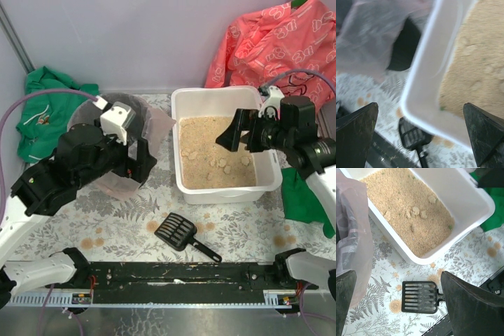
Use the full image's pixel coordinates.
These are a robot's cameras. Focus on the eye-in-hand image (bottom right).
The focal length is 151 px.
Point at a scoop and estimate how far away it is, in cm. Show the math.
Position in the image: (419, 297)
Edge pixels: (422, 313), (423, 281)
Size in pixels = √((423 − 422)² + (313 − 281)²) = 32 px
Real size ≈ 9.7 cm
Distance from the camera = focal length × real size ÷ size in pixels = 151 × 9.7 ÷ 32 = 45.8 cm
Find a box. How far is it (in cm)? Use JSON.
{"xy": [416, 259], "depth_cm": 35.8}
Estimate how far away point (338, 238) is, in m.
0.413
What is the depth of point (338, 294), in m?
0.107
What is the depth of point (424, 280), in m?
0.496
